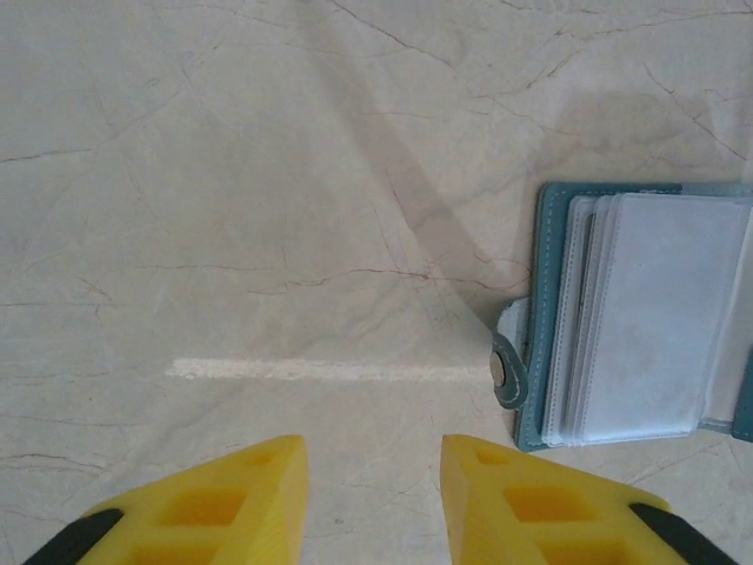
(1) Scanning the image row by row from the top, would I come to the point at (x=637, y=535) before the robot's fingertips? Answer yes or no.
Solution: No
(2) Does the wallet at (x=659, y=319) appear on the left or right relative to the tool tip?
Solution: Right
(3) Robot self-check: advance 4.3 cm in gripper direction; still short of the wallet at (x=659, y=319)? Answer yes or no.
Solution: Yes
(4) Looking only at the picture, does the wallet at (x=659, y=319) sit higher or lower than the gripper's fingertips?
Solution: Higher
